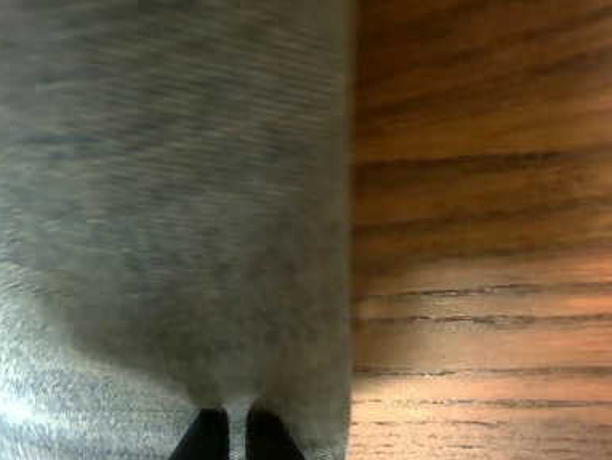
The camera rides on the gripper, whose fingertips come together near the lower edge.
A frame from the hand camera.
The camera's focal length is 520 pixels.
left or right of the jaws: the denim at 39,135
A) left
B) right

A)

